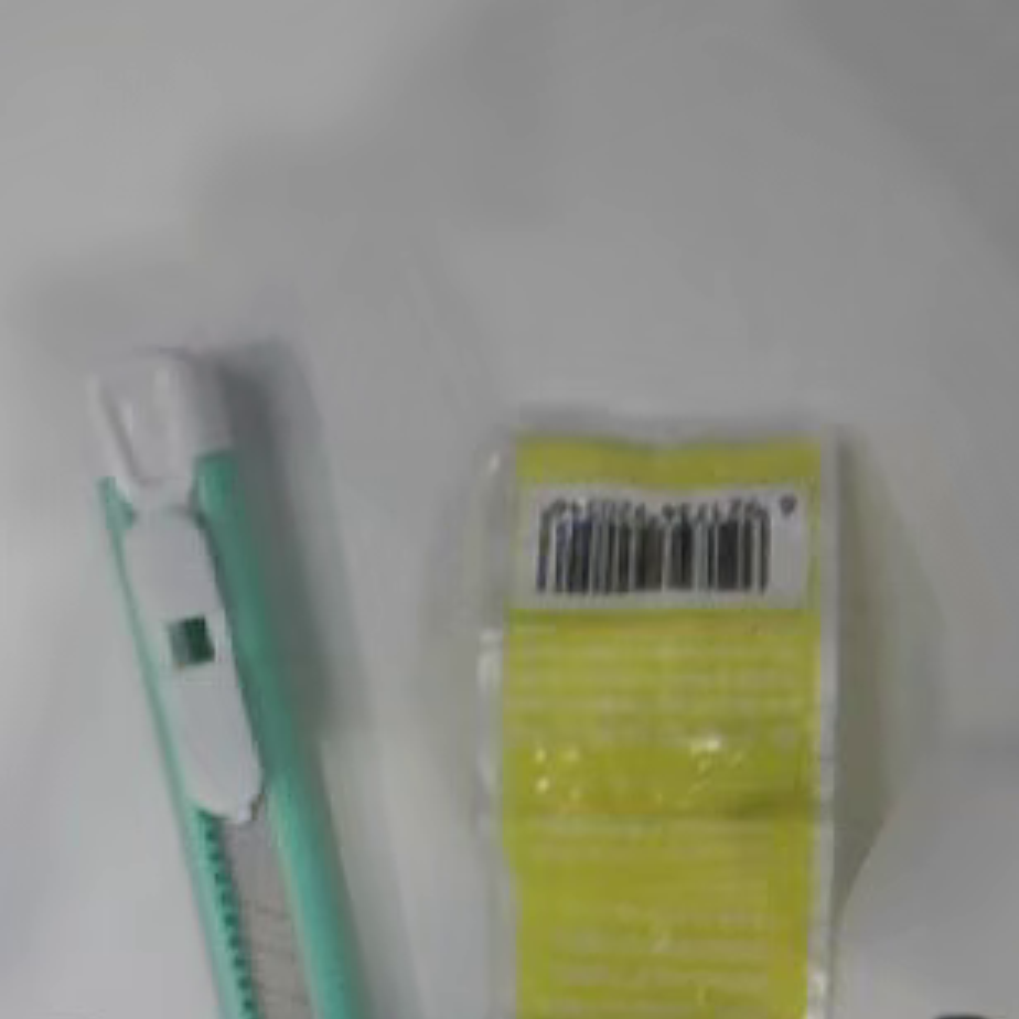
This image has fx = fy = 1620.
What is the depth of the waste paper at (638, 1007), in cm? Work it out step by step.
Physical size ≈ 3.5 cm
Endpoints: (514, 1007), (822, 1007)
Apparent size = 822 − 514 = 308 px
Depth = focal length × physical size ÷ apparent size = 1620 × 3.5 ÷ 308 = 18.4 cm
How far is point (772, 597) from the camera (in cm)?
17.2
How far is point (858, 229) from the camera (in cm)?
17.8
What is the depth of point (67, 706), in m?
0.193
